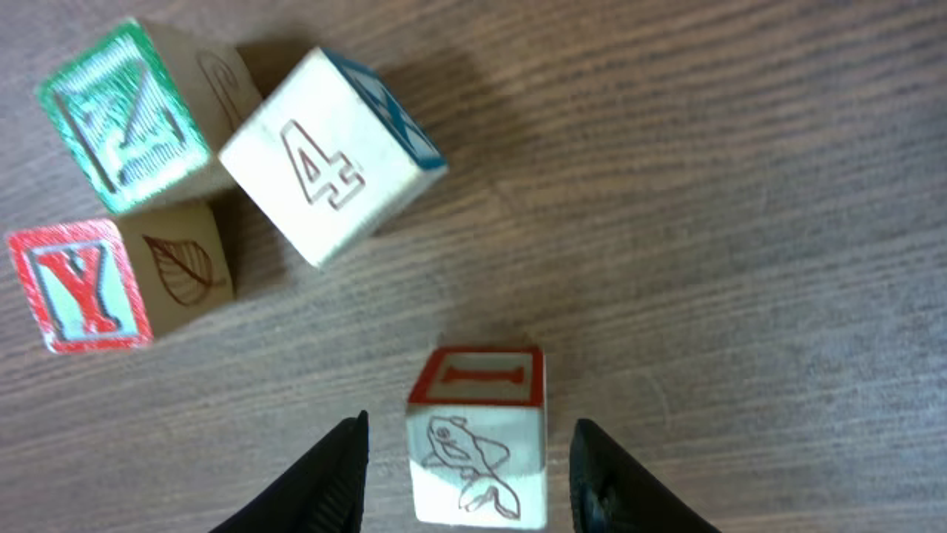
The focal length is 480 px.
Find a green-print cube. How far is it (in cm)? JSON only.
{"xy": [150, 101], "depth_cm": 9.3}
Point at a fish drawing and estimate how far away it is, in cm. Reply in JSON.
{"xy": [462, 452], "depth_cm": 10.1}
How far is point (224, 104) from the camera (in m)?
0.103
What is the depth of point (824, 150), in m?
0.104
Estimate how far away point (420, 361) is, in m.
0.132
